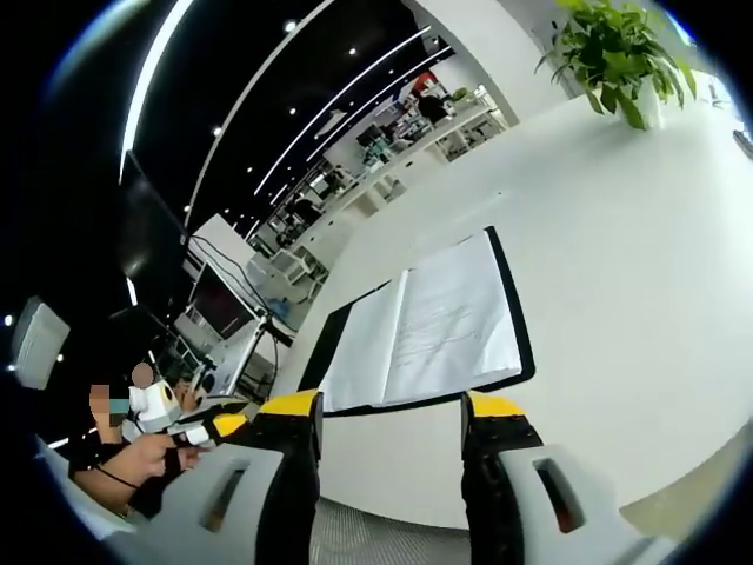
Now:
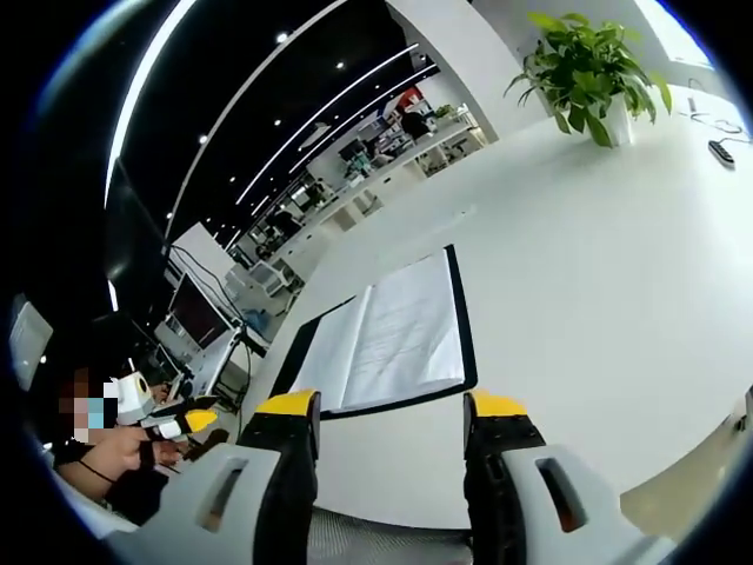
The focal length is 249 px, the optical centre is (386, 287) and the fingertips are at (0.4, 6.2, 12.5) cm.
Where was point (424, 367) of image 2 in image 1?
[479, 357]
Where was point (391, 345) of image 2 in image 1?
[437, 333]
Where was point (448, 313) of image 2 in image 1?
[500, 298]
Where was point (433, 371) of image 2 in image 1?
[489, 360]
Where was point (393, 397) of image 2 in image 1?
[444, 389]
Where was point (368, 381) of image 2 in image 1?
[414, 373]
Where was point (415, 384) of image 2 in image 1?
[471, 375]
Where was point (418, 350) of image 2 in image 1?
[470, 337]
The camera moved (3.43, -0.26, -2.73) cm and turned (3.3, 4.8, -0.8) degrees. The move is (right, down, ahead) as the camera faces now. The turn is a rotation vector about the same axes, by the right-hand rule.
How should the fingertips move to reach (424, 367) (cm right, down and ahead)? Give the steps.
Match in image 1: (479, 357)
Lens distortion: too large to triangulate
Depth by eye ≈ 28.5 cm
Right of the camera ≈ 4.5 cm
Down from the camera ≈ 9.6 cm
From the fingertips = (right, down, depth) - fingertips = (4.5, 9.6, 28.5) - (0.4, 6.2, 12.5) = (4.1, 3.4, 16.0) cm
Would the fingertips close on that exact spot? no
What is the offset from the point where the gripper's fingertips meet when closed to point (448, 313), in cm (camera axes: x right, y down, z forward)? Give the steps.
Match in image 1: (500, 298)
Lens distortion: too large to triangulate
Depth by eye ≈ 33.7 cm
Right of the camera ≈ 8.6 cm
Down from the camera ≈ 3.6 cm
From the fingertips = (right, down, depth) - fingertips = (8.6, 3.6, 33.7) - (0.4, 6.2, 12.5) = (8.2, -2.6, 21.2) cm
Would the fingertips close on that exact spot? no
